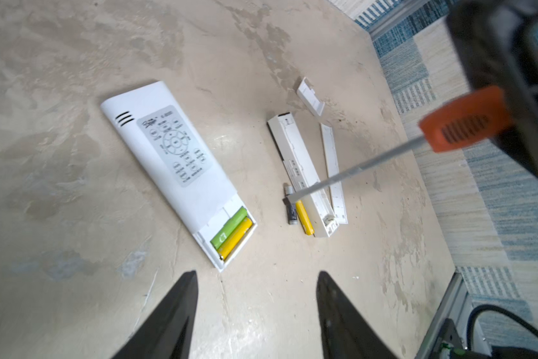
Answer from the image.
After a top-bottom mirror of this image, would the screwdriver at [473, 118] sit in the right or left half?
Right
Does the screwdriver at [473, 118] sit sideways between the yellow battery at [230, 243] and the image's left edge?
No
